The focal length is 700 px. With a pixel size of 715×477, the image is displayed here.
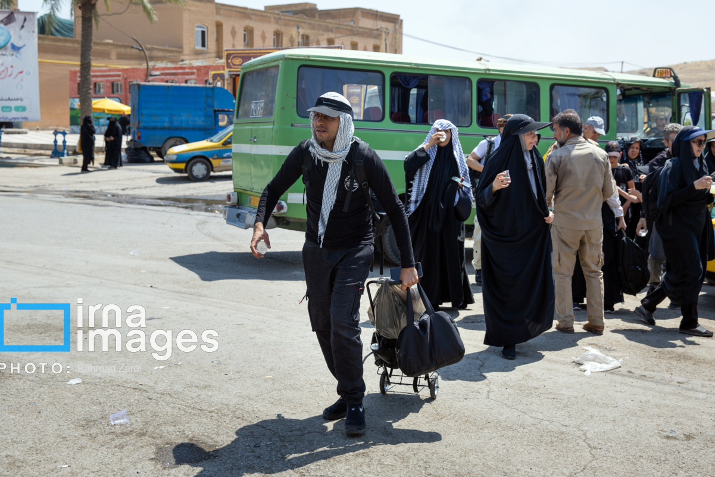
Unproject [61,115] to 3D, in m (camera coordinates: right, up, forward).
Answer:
(-20.96, 8.67, 49.76)

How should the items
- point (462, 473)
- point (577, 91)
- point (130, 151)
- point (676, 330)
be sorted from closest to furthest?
point (462, 473), point (676, 330), point (577, 91), point (130, 151)

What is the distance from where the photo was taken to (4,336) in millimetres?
5424

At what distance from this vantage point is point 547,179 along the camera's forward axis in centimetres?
599

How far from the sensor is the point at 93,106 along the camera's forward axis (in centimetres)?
3280

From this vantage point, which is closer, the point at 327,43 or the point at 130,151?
the point at 130,151

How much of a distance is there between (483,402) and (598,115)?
719cm

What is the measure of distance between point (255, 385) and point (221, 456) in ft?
3.36

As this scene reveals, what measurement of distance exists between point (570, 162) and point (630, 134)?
5703 mm

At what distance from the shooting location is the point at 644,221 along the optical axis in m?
7.59

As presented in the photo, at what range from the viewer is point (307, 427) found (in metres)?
3.90

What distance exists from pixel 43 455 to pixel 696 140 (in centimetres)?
544

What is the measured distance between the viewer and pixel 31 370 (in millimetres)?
4696

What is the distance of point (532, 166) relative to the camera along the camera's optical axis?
17.7ft

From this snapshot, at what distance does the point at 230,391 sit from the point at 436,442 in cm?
139

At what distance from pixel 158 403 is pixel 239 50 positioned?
29.7 m

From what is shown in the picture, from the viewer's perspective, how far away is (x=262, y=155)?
8.96 m

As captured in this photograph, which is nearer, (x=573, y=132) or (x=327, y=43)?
(x=573, y=132)

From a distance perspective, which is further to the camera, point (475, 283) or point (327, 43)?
point (327, 43)

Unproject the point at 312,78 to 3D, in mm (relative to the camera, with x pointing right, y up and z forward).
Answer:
(-554, 1982, 8724)

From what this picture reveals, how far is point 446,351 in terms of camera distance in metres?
3.88

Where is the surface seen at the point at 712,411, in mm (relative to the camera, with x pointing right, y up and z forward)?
(2162, -1050, 4274)

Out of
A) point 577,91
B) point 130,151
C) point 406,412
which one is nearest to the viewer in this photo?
point 406,412
